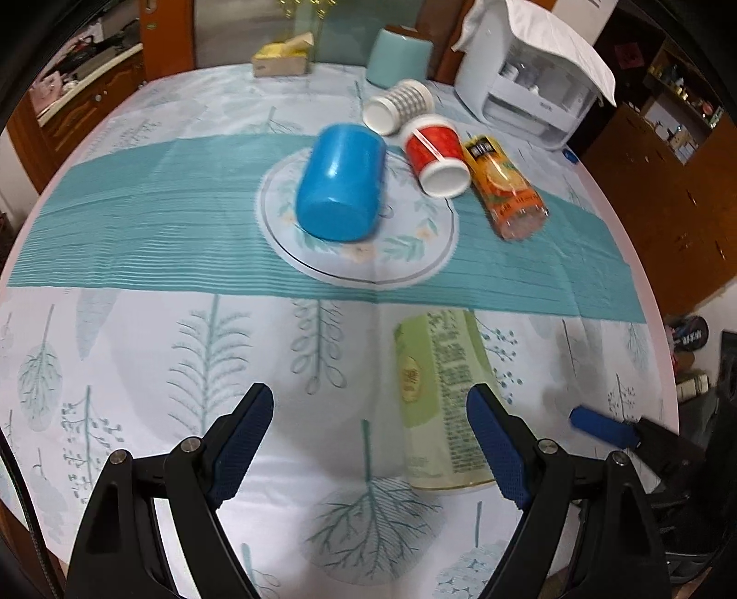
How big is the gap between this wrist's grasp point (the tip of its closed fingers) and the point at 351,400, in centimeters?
6.0

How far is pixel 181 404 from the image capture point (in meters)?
0.157

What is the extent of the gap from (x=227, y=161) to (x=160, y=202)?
0.289 ft

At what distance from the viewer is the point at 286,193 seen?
0.249m

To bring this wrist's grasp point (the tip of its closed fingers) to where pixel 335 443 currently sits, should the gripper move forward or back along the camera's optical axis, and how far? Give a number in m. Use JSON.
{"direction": "forward", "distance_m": 0.040}

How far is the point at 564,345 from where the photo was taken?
244 mm

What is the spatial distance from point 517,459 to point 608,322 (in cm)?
35.4

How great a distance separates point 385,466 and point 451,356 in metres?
0.086

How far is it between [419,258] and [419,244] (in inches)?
0.62

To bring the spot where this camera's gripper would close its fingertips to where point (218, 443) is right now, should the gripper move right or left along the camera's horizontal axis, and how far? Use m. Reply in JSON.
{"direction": "left", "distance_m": 0.046}

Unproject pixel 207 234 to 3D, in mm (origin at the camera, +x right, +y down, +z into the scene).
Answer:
(-141, -69, 215)

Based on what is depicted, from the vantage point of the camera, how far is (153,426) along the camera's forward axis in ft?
0.476

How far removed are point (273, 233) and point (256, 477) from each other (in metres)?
0.190

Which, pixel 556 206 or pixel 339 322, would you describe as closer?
pixel 339 322

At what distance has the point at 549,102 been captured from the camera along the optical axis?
1.097 feet

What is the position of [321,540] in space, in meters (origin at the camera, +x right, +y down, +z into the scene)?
(-0.030, 0.149, 0.140)

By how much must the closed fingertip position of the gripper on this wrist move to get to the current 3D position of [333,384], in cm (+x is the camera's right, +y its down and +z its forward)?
(-2.3, 1.4, 5.7)

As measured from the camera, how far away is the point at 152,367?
16.1 cm

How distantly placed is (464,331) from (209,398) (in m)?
0.178

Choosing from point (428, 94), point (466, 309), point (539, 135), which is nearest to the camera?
point (466, 309)

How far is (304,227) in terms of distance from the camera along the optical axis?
0.216 meters

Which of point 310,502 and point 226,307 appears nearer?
point 310,502

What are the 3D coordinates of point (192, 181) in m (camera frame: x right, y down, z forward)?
(-0.186, -0.140, 0.237)

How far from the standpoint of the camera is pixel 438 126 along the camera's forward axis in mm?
250

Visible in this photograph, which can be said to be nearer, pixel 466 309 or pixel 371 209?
pixel 371 209

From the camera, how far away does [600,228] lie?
38.0 cm

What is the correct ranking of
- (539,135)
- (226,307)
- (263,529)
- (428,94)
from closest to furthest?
(263,529) → (226,307) → (428,94) → (539,135)
